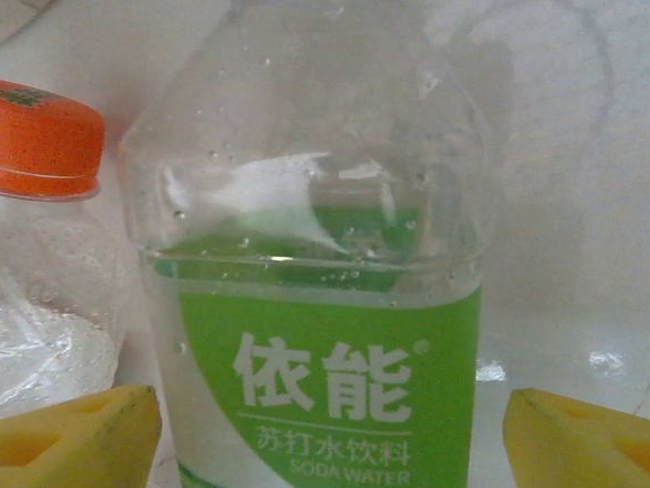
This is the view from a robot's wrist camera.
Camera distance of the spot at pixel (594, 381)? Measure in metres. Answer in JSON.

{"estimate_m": 0.11}

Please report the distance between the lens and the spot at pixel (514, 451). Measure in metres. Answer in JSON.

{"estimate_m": 0.09}

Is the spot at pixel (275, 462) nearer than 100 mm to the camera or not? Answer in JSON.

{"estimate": true}

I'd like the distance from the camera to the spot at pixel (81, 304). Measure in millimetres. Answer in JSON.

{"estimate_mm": 105}

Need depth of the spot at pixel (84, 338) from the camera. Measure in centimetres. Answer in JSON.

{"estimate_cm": 11}

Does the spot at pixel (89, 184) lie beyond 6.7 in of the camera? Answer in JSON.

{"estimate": false}

